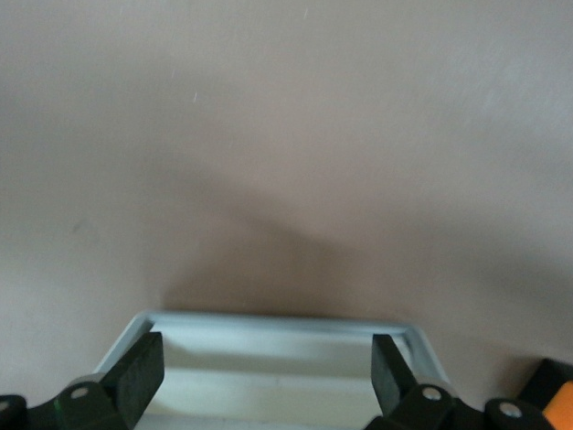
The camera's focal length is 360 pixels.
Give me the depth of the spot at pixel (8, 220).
Roughly 35.0 cm from the viewpoint.
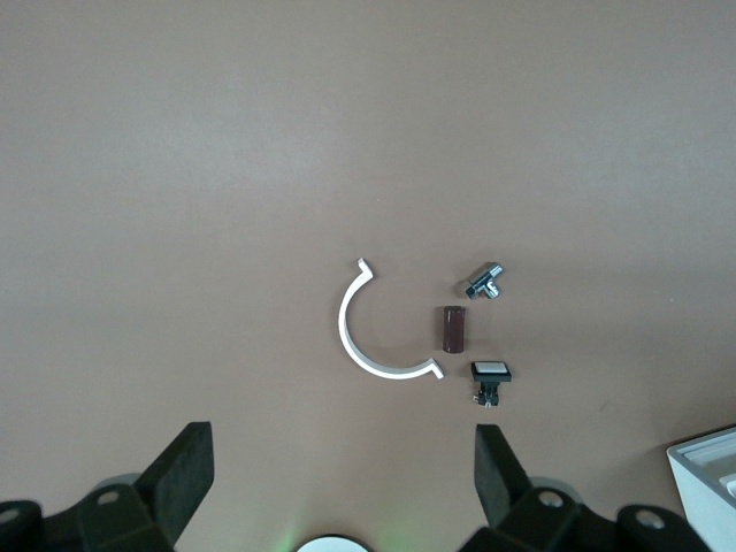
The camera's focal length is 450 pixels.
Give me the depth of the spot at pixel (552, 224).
Roughly 60.2 cm from the viewpoint.
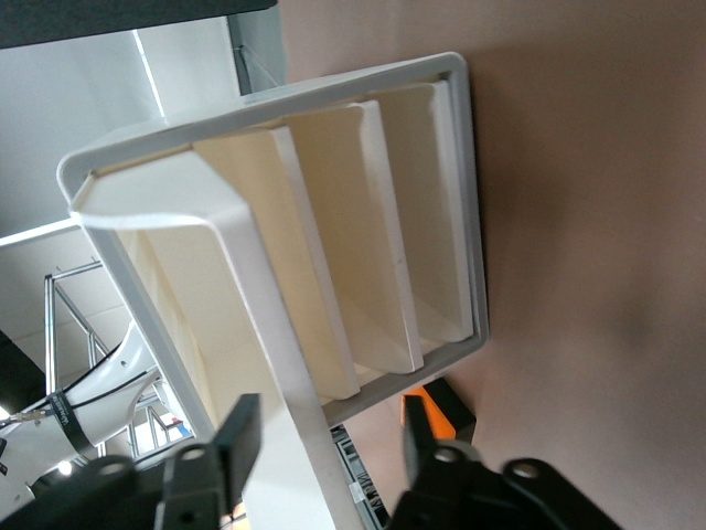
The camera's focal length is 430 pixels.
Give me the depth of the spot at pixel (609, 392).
Roughly 31.7 cm from the viewpoint.
